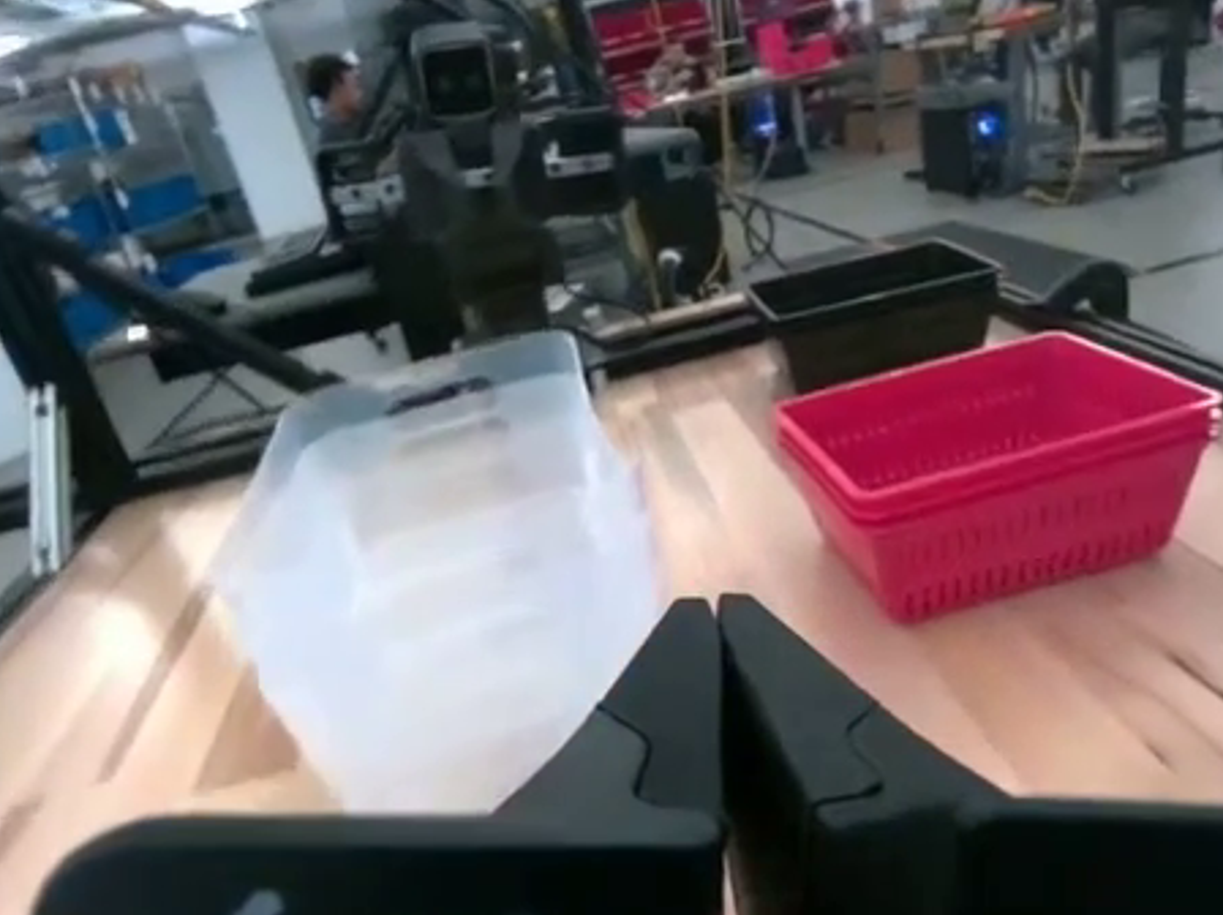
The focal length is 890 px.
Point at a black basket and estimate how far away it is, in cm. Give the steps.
Location: (875, 314)
Edges: (777, 338), (999, 281)
Apparent span = √((999 - 777)² + (338 - 281)²) = 229 px
Real span ≈ 15.7 cm
Depth = focal length · real span / apparent span = 890 · 15.7 / 229 = 61.0 cm
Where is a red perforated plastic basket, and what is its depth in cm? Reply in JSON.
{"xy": [992, 464], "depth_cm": 32.9}
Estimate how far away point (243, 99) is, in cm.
320.4
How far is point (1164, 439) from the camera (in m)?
0.334
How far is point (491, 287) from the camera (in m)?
0.696
